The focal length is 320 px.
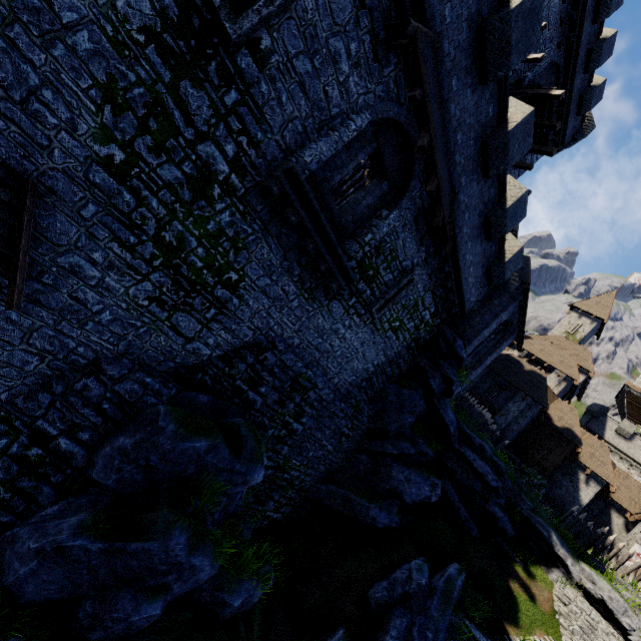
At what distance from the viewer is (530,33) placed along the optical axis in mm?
8352

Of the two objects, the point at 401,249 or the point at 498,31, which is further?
the point at 401,249

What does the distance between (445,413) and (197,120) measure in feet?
56.4

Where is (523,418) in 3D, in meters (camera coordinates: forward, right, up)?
(25.30, 16.01, -7.71)

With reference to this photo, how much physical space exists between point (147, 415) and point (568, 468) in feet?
110

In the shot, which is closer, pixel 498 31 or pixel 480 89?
pixel 498 31

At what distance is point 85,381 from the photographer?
24.8 feet

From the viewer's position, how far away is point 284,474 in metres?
13.7

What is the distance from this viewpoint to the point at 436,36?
7316mm

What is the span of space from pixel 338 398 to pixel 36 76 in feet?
42.1

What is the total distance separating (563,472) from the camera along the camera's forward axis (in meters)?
27.2

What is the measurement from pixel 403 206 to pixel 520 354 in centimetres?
3037

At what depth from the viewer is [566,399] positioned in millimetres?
34344

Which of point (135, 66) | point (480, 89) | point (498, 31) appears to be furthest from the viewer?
point (480, 89)

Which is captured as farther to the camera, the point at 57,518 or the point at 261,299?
the point at 261,299

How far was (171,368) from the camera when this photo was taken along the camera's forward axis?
892cm

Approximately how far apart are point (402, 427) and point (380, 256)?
9.77 metres

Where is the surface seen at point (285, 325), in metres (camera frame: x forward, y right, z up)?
(10.39, -1.12, -0.15)

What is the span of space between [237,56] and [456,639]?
20.2 metres

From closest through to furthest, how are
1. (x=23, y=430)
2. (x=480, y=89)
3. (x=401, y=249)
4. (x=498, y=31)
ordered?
(x=23, y=430), (x=498, y=31), (x=480, y=89), (x=401, y=249)

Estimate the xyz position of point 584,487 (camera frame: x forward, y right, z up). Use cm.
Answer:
(2611, 2150, -1359)

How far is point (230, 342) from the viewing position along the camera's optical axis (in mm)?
9555

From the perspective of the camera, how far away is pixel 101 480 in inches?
272
